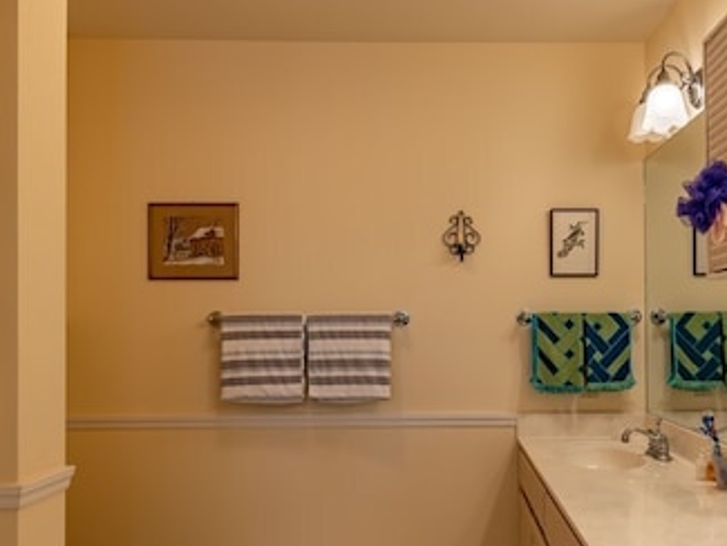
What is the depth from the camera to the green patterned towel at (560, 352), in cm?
294.9
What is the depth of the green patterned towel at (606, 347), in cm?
295.7
